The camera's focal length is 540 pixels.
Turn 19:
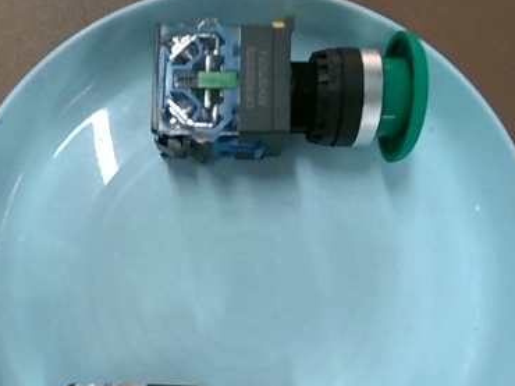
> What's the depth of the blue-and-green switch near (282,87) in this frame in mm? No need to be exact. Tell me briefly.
The blue-and-green switch near (282,87) sits about 159 mm away.
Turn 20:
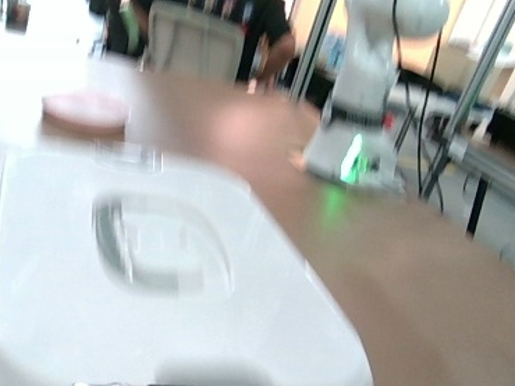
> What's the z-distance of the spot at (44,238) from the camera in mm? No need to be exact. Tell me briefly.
352 mm from the camera.
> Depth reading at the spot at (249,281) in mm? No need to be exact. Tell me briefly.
I'd say 381 mm.
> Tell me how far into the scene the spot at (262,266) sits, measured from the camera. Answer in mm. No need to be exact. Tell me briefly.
Somewhere near 406 mm.
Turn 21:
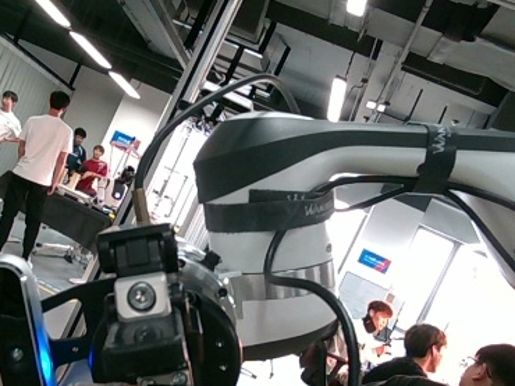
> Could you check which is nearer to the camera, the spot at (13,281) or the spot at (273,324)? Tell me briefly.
Should be the spot at (13,281).
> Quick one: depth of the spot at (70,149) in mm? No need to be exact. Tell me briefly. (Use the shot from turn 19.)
I'd say 173 mm.
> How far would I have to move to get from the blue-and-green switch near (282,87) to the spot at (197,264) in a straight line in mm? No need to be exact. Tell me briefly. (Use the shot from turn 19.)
About 62 mm.
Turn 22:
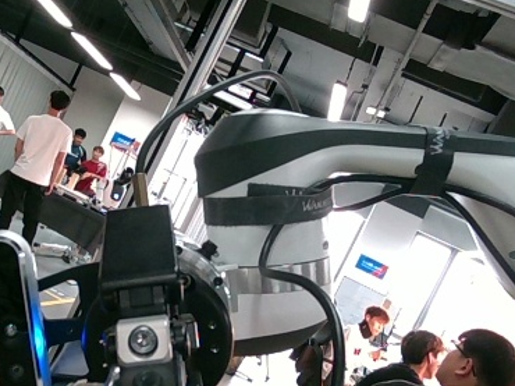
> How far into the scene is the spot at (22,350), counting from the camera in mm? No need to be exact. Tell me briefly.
166 mm from the camera.
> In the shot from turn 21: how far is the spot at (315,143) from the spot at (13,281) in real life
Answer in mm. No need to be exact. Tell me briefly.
270 mm
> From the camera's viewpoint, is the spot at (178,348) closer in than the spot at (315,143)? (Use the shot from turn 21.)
yes
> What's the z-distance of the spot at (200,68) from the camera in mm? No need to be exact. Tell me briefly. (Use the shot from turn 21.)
The camera is 1180 mm from the spot at (200,68).
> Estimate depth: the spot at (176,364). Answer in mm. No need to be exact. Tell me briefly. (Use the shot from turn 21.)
It's about 166 mm away.
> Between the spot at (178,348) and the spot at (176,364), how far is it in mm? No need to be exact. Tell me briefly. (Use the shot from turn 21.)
My estimate is 5 mm.
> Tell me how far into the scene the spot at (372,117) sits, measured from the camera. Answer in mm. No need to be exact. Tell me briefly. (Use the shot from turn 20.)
Estimated at 1166 mm.
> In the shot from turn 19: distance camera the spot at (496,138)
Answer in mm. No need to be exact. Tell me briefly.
The spot at (496,138) sits about 178 mm away.
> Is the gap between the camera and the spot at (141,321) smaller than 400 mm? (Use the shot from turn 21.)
yes
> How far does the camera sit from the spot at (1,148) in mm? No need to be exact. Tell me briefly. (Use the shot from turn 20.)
Depth: 839 mm.
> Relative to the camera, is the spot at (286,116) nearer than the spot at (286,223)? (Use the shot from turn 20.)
no
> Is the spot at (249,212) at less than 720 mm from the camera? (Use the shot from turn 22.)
yes
